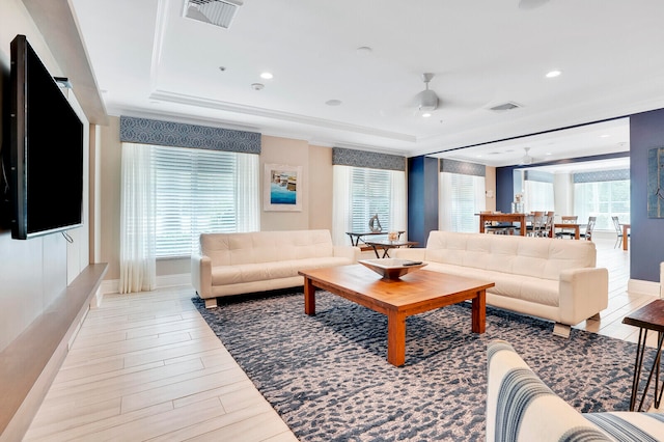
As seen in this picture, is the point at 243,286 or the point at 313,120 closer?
the point at 243,286

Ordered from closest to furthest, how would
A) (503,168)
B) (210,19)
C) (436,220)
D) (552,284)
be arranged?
(210,19), (552,284), (436,220), (503,168)

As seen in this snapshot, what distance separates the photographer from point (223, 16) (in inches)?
97.6

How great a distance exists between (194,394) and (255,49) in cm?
283

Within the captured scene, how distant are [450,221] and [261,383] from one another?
23.2 feet

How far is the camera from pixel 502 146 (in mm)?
7145

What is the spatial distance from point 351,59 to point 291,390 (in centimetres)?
292

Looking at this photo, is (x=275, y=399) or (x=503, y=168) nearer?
(x=275, y=399)

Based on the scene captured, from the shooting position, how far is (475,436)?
1.58 m

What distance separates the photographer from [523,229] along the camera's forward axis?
21.0ft

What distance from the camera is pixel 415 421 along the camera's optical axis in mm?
1699

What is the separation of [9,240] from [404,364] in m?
2.35

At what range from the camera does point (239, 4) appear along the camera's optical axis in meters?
2.33

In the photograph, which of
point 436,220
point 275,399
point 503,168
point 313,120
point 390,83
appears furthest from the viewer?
point 503,168

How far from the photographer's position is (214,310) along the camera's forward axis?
3639 millimetres

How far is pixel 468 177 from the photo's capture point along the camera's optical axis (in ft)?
28.8

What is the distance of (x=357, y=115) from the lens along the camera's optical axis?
16.8 ft

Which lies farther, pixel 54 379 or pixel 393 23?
pixel 393 23

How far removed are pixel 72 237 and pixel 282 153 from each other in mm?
3427

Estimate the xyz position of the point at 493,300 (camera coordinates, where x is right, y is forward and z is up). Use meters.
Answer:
(1.62, 3.30, -0.80)

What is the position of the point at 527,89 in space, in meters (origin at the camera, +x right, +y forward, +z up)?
(2.40, 4.03, 1.61)

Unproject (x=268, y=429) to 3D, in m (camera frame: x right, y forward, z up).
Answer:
(-0.32, 1.66, -1.05)

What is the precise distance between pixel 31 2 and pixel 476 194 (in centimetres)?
918
